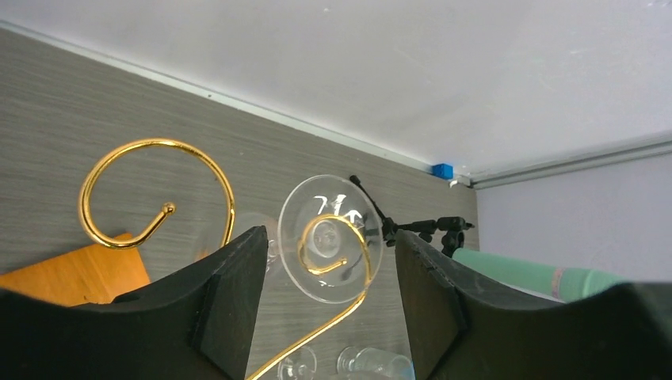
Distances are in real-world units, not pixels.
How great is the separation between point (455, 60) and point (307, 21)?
0.201m

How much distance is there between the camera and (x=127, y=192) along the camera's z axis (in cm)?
42.6

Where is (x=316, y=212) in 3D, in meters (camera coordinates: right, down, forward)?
(-0.011, 0.012, 0.192)

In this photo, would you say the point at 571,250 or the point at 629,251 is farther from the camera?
the point at 571,250

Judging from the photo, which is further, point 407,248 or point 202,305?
point 407,248

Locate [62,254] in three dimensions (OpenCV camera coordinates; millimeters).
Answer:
(-291, 68, 360)

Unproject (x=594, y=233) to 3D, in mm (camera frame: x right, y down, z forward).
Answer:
(566, 93, 741)

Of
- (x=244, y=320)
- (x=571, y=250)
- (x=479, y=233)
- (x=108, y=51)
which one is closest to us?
(x=244, y=320)

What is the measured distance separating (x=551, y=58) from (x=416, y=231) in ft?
1.000

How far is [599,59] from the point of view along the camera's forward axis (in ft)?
1.445

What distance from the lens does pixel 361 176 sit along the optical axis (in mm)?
683

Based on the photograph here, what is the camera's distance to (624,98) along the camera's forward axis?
52.7 centimetres

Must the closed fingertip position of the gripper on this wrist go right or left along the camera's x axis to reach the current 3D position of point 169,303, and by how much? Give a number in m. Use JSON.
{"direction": "left", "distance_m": 0.030}

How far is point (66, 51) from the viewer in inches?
16.20

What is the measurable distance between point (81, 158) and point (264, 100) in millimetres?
271

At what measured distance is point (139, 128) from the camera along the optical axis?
1.464ft

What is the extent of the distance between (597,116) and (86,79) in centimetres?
78.2

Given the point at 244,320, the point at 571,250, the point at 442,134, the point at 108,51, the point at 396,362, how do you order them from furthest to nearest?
the point at 571,250 → the point at 442,134 → the point at 396,362 → the point at 108,51 → the point at 244,320

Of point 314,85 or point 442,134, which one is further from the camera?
point 442,134

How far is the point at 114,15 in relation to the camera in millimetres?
384

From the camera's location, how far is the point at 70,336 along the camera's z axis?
0.043 metres

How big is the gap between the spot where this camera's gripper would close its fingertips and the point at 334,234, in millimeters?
44

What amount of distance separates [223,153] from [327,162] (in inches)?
7.75

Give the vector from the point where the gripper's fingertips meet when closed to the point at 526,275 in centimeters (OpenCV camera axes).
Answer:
(22.9, 8.2, 25.3)

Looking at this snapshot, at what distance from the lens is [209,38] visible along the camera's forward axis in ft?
1.383

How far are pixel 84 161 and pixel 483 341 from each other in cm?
47.6

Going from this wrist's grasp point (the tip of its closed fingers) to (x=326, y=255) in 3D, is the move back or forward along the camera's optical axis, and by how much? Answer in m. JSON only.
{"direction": "forward", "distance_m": 0.038}
